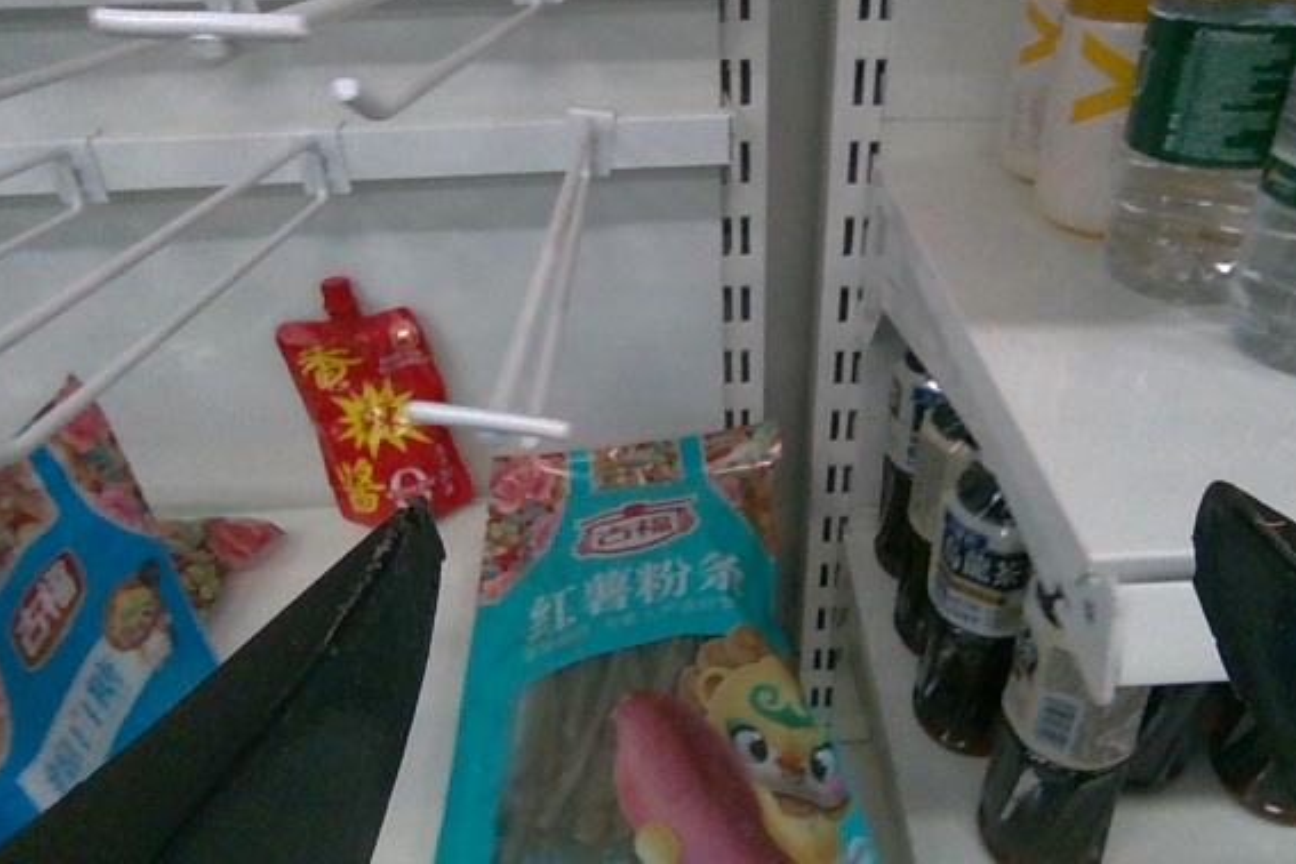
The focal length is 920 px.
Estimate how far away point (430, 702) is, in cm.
50.5
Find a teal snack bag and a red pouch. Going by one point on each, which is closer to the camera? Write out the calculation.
Teal snack bag: pixel (643, 684), depth ≈ 46.0 cm
Red pouch: pixel (369, 419), depth ≈ 59.6 cm
Comparison: 46.0 < 59.6
Closer to the camera: teal snack bag
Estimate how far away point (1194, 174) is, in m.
0.362
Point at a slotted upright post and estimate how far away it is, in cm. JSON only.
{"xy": [846, 225], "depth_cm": 58.5}
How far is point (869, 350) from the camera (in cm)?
62.6
